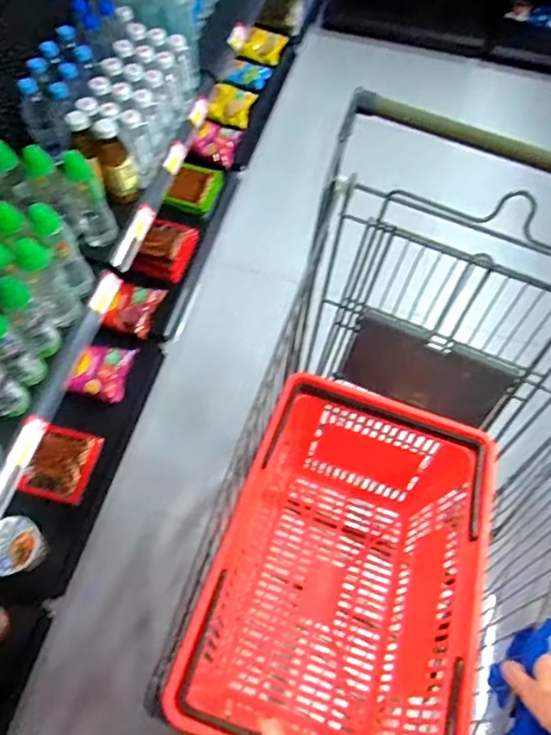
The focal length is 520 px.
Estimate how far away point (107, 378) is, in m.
1.393
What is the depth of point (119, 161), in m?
1.168
